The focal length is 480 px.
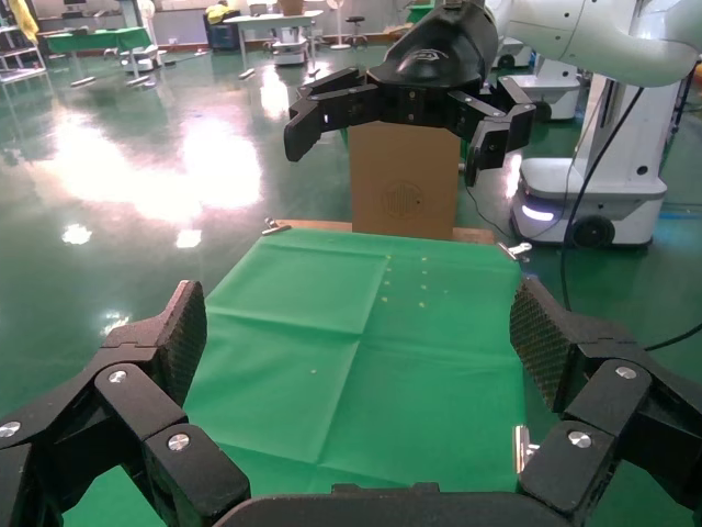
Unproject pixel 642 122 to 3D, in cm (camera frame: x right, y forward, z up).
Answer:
(124.6, 210.6, 60.5)

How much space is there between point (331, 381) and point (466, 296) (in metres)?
0.349

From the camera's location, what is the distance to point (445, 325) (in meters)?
0.873

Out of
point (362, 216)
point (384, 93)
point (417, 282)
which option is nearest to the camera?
point (384, 93)

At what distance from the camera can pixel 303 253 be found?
1044 millimetres

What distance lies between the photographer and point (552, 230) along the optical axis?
7.790 feet

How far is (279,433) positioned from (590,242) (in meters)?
2.127

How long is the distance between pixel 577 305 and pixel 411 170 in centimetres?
86.2

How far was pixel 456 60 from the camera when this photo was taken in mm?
332

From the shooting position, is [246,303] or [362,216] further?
[362,216]

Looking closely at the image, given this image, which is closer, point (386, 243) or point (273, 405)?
point (273, 405)

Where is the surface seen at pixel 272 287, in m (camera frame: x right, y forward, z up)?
(-0.156, 0.936, -0.047)

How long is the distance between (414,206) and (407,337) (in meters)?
1.169

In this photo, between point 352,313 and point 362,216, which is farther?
point 362,216

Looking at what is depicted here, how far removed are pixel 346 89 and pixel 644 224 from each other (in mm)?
2389

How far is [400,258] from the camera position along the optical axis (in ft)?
3.451

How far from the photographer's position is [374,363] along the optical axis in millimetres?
780

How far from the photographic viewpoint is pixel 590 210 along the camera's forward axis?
228.8 centimetres

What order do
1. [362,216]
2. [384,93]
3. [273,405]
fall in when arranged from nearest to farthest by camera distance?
[384,93] → [273,405] → [362,216]

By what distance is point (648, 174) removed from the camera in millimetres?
2217

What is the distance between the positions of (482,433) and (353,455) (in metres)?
0.187

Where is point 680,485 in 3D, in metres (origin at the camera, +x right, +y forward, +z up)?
(0.069, 0.103, -0.047)

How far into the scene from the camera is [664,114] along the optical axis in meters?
2.079
